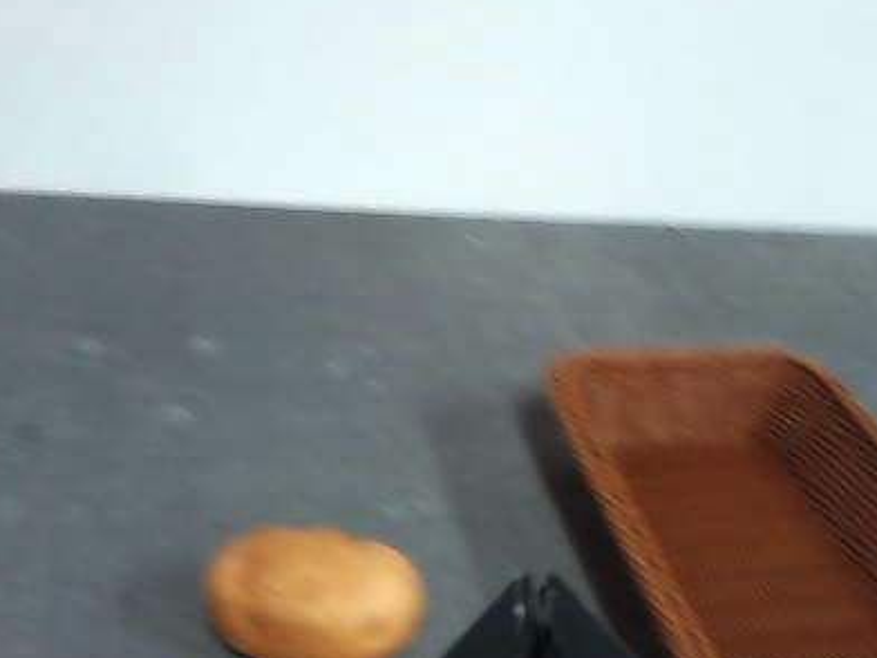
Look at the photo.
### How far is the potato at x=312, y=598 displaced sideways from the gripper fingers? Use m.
left 0.092 m

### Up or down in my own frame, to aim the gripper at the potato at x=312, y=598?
down

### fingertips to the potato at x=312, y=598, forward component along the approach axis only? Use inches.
approximately 9.9 in

